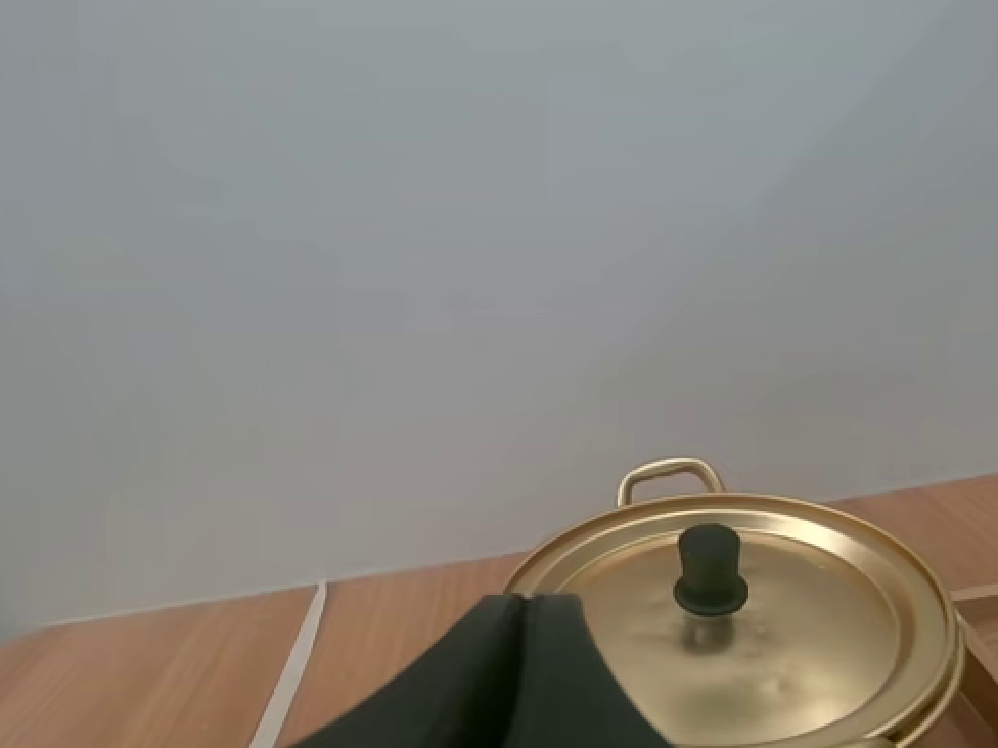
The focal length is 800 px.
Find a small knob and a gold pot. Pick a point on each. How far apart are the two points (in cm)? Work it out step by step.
Small knob: at (712, 589), depth ~ 29.1 cm
Gold pot: at (802, 691), depth ~ 25.4 cm
Difference in the image plane ~ 3.5 cm
Depth difference = 29.1 - 25.4 = 3.7 cm
Total distance = sqrt(difference in the image plane**2 + depth difference**2) = sqrt(3.5**2 + 3.7**2) = 5.1 cm
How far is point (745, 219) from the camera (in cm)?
45.0
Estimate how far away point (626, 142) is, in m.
0.428
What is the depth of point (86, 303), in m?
0.433
